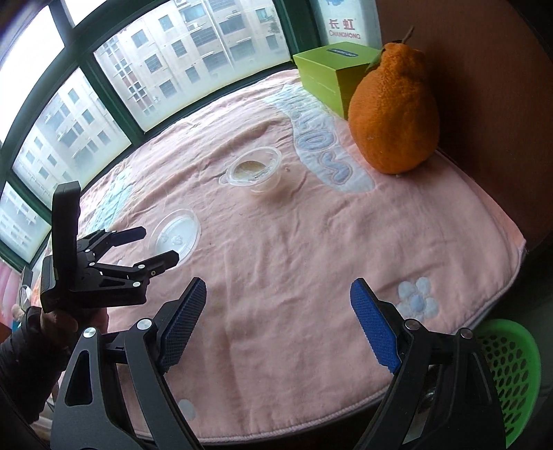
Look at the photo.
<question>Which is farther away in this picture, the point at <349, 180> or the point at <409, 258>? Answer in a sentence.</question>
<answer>My answer is the point at <349, 180>.</answer>
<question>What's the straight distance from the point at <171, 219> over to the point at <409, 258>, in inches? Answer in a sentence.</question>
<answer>That's roughly 12.1 inches.</answer>
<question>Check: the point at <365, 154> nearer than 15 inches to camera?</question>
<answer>Yes</answer>
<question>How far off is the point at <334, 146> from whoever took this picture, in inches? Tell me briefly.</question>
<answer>Looks like 10.8 inches.</answer>
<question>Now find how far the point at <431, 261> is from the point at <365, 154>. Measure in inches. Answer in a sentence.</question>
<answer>They're about 5.2 inches apart.</answer>
